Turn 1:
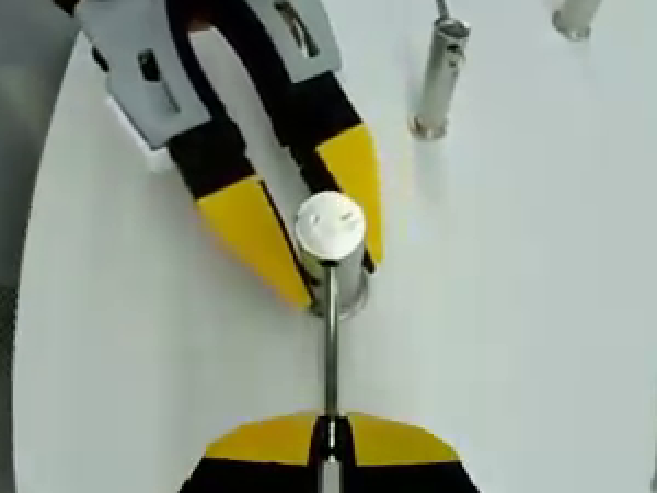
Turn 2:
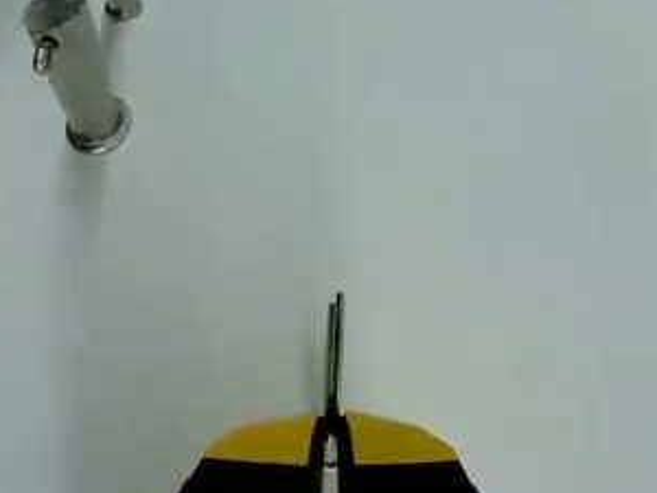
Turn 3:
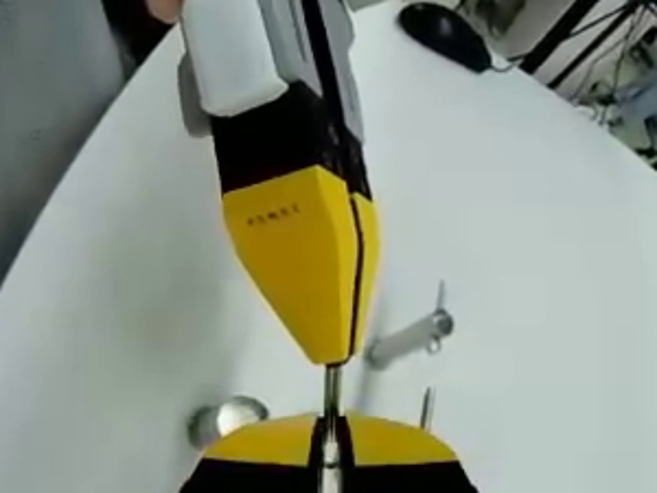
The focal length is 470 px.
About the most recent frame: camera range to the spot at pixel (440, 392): 26cm
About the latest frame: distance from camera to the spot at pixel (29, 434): 17cm
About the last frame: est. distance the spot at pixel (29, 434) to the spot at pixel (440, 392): 22cm
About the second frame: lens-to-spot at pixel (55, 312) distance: 14cm
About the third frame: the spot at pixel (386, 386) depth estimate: 25cm
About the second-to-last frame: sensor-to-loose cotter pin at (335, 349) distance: 15cm
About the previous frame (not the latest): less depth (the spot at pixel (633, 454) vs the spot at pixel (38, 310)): the spot at pixel (38, 310)
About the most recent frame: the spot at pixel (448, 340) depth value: 28cm
